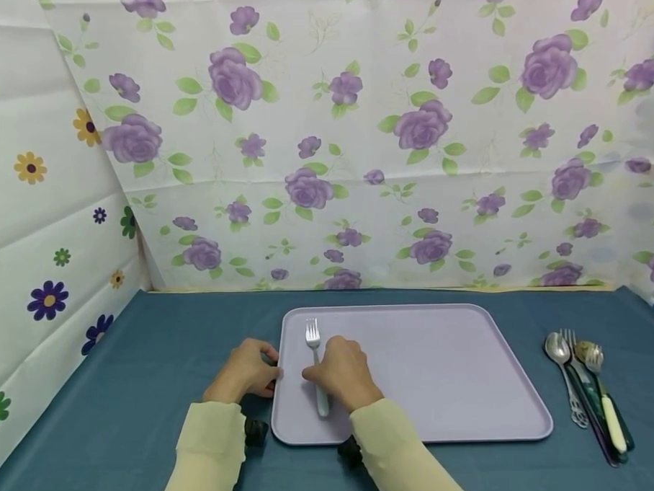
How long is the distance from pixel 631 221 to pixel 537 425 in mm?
460

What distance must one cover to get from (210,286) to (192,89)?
41.8 centimetres

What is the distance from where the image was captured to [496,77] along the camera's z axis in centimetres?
51.3

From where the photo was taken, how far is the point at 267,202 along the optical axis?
0.621 m

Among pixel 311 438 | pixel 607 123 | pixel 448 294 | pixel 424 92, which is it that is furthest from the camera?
pixel 448 294

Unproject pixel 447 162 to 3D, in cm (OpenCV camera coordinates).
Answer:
(20.0, -15.3, 59.0)

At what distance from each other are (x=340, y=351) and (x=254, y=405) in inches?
5.99

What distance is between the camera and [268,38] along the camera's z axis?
18.68 inches

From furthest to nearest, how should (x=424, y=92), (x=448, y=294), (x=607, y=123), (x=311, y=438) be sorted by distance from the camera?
(x=448, y=294)
(x=607, y=123)
(x=424, y=92)
(x=311, y=438)

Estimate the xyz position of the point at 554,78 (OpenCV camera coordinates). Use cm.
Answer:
(32.7, -26.6, 51.3)

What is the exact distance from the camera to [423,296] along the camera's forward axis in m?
0.727

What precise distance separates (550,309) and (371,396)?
18.24 inches

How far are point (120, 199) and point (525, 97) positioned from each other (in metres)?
0.663

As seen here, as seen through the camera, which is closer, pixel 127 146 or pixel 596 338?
pixel 127 146

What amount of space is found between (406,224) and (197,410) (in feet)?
1.526

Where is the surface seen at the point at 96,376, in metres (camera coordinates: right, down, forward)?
(-0.364, 0.229, 0.552)

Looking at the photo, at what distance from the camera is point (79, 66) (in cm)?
45.0

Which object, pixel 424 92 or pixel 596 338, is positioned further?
pixel 596 338

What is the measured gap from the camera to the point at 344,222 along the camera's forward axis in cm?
65.3

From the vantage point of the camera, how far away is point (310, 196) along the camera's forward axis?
24.35 inches

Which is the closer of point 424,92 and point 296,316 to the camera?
point 424,92

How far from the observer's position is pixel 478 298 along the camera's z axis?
2.353ft

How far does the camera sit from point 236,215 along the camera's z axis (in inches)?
24.96
